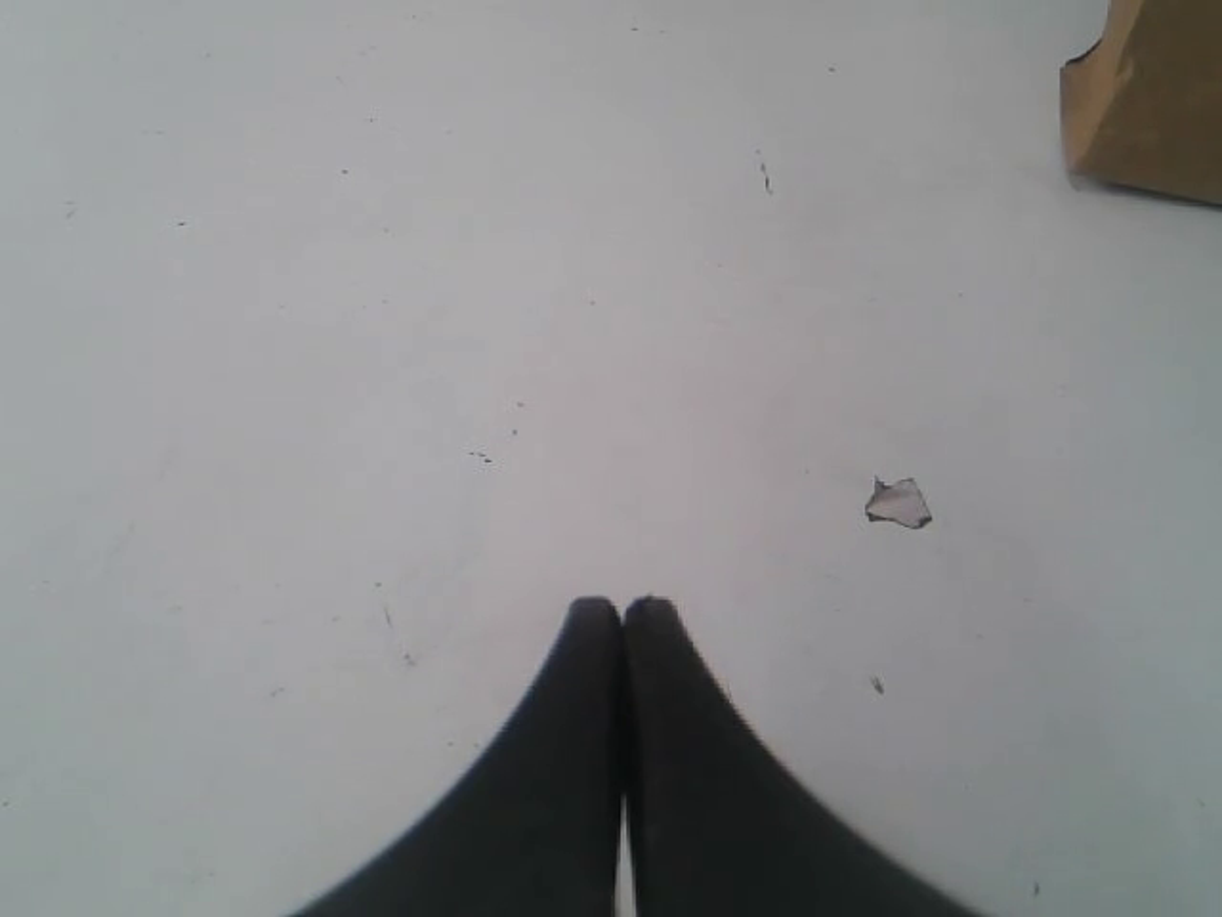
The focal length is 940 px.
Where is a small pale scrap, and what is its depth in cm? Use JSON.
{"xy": [898, 501], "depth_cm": 31.3}
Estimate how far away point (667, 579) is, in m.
0.288
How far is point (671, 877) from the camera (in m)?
0.063
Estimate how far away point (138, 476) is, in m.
0.319
